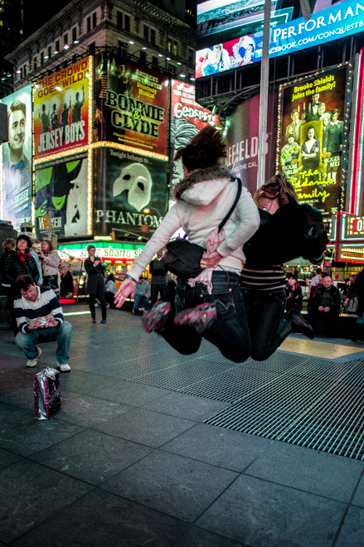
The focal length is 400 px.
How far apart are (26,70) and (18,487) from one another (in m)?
61.8

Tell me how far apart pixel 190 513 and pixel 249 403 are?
2.25 meters

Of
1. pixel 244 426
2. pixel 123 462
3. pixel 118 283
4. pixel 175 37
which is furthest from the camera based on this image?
pixel 175 37

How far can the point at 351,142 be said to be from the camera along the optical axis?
2325 centimetres

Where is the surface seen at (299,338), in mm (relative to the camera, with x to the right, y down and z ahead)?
(2751, 1521, 9242)

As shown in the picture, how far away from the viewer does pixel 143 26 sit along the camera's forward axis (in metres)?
45.2

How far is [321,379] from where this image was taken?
226 inches

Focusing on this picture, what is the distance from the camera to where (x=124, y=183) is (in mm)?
37625

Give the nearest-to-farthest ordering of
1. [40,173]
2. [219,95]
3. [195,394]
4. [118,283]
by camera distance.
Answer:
[195,394]
[118,283]
[219,95]
[40,173]

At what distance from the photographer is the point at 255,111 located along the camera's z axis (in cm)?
2869

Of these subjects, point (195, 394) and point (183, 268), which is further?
point (195, 394)

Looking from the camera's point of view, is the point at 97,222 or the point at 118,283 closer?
the point at 118,283

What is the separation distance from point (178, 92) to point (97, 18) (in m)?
12.0

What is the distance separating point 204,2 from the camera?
29078mm

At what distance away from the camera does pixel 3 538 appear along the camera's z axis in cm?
222

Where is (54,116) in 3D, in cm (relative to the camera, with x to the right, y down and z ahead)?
(-1272, -1565, 3941)

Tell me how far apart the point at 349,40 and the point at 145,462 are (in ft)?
94.5

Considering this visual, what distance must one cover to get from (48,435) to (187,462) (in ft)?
4.37

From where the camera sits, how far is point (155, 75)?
39.0m

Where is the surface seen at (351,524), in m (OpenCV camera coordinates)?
(1.02, 1.51, 2.38)

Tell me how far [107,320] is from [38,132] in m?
36.4

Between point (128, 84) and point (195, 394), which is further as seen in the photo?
point (128, 84)

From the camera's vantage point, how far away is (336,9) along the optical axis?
23.9 meters
